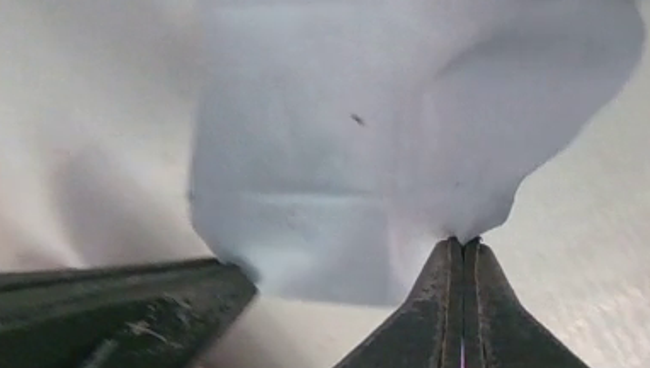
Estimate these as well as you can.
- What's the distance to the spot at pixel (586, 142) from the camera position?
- approximately 7.0 in
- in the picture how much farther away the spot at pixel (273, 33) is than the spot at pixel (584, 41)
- approximately 2.1 in
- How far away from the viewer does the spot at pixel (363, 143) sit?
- approximately 8.6 in
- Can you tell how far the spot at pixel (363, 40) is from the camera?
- approximately 8.0 in
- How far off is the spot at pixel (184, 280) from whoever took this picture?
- approximately 8.0 in
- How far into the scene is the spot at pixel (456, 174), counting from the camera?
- approximately 8.1 in
